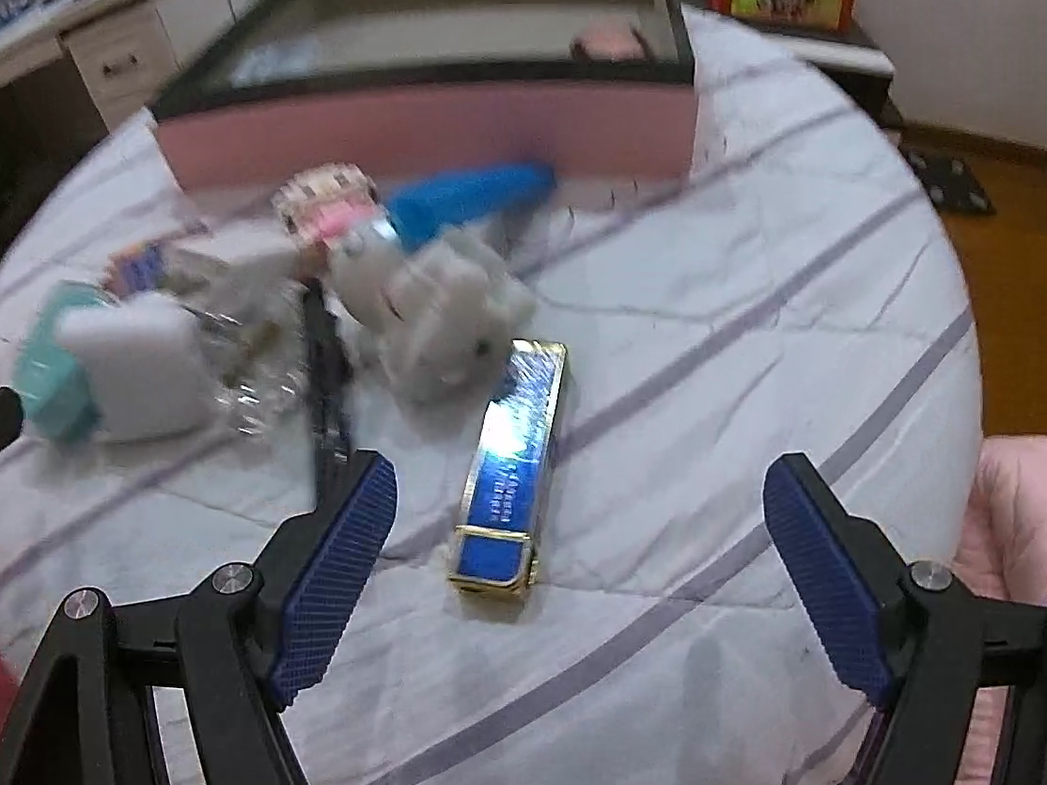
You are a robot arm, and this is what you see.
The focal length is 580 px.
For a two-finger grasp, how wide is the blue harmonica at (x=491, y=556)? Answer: Somewhere near 2.1 centimeters.
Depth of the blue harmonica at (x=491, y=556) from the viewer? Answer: Depth: 13.9 centimeters.
